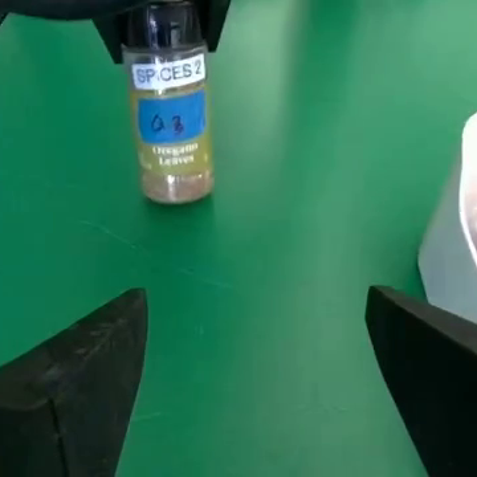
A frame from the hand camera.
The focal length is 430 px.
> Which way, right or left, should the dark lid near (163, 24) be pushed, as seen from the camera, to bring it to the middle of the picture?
Right
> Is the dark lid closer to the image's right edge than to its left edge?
No
